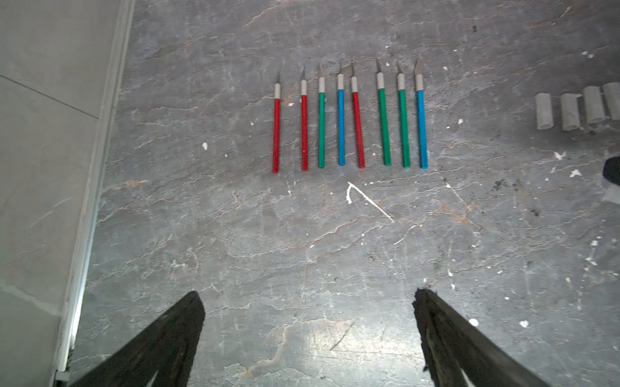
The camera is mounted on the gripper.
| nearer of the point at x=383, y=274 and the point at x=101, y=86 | The point at x=383, y=274. |
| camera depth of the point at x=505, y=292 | 23.6 centimetres. |
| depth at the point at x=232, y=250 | 27.4 centimetres. |
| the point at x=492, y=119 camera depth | 26.5 centimetres. |
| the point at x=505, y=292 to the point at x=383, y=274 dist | 12.9 centimetres. |
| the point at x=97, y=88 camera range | 36.9 centimetres. |
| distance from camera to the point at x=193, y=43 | 32.4 centimetres. |
